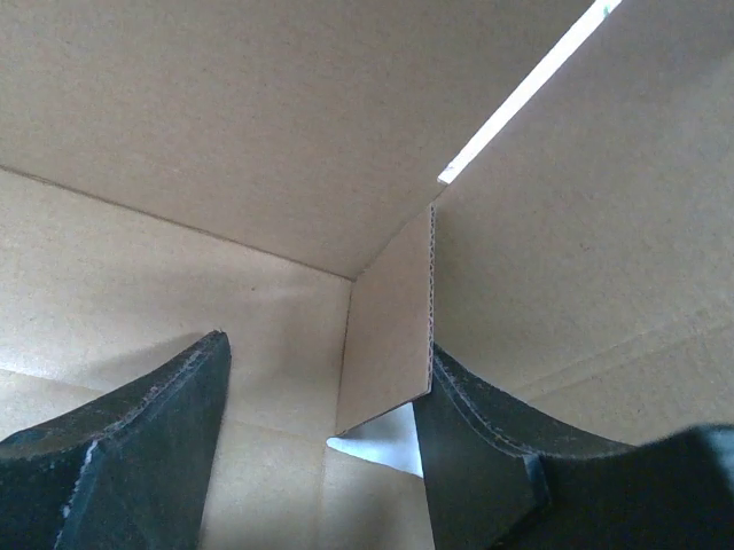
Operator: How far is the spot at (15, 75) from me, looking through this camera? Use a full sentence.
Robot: From where the picture was taken, the spot at (15, 75) is about 115 millimetres away.
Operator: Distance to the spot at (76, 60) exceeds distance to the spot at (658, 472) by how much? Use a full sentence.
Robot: Seen from the camera, the spot at (76, 60) lies further off than the spot at (658, 472) by about 73 millimetres.
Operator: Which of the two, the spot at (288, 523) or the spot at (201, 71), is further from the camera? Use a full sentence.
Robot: Between the spot at (288, 523) and the spot at (201, 71), the more distant from the lens is the spot at (288, 523).
